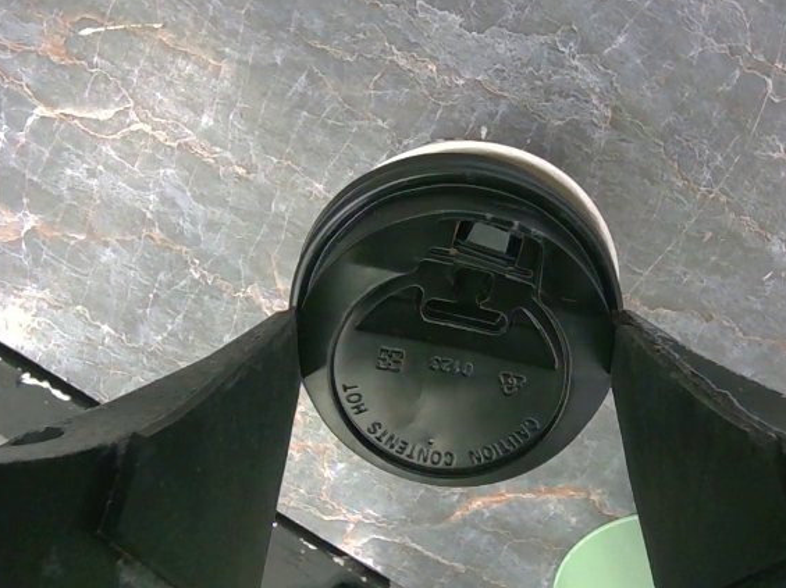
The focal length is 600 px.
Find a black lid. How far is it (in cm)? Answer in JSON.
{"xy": [458, 288], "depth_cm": 14.3}
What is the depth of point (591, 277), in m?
0.143
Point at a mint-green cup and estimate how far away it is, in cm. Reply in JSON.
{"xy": [597, 552], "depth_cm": 33.3}
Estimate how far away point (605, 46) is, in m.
0.258
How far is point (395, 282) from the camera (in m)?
0.141
